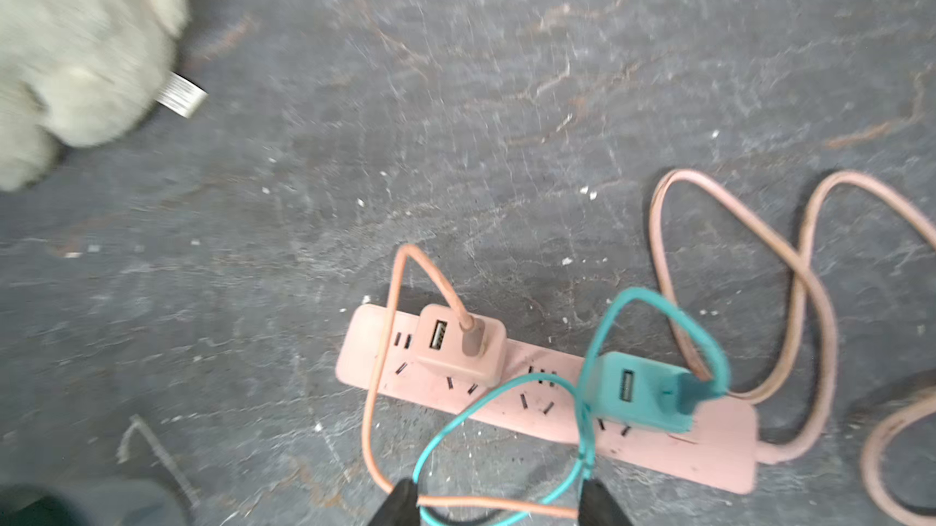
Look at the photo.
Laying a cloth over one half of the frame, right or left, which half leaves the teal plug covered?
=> Right.
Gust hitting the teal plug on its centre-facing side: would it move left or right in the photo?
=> Right.
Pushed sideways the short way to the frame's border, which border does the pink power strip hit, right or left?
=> Right.
